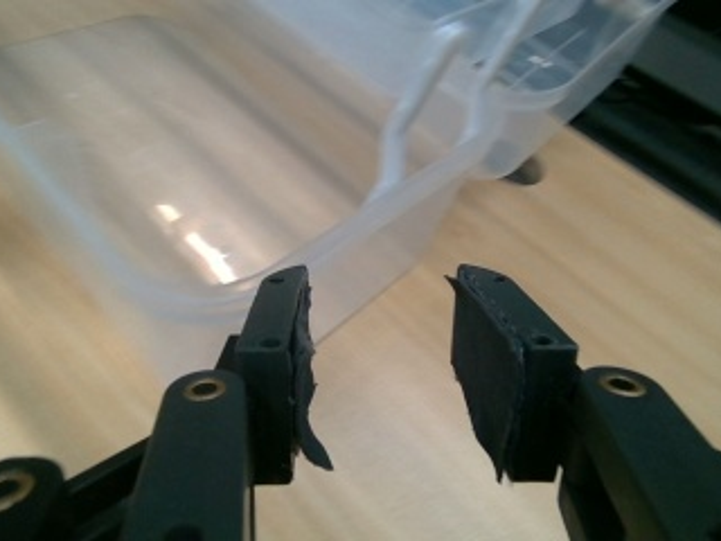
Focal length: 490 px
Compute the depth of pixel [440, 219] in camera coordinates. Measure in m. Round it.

0.32

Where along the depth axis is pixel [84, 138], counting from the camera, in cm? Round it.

29

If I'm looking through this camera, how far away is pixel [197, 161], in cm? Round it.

30

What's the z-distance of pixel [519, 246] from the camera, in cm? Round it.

32

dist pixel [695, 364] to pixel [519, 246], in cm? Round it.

12

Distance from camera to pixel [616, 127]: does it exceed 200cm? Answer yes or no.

No.

